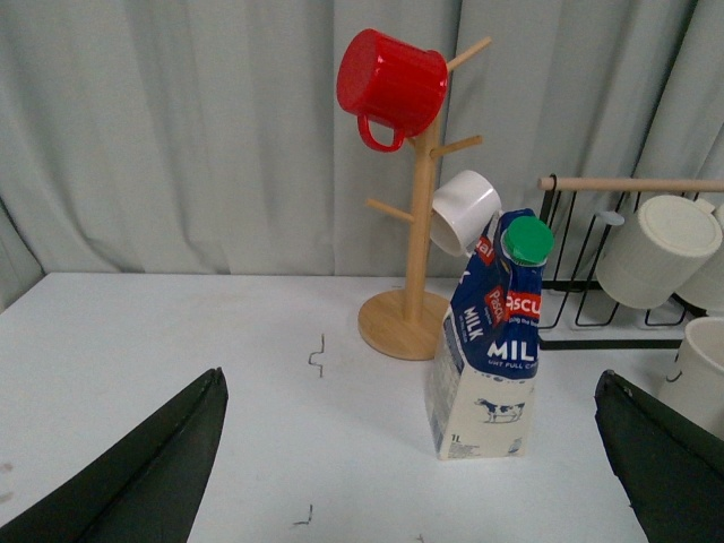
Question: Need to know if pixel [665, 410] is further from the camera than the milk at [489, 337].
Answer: Nope

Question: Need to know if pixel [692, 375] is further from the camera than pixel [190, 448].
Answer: Yep

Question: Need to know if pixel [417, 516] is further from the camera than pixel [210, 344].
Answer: Nope

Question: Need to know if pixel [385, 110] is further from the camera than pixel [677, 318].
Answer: Nope

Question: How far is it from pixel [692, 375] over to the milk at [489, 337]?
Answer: 0.208 m

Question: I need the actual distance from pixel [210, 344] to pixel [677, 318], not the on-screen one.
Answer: 0.557 m

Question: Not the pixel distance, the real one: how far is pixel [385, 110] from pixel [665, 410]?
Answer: 0.319 m

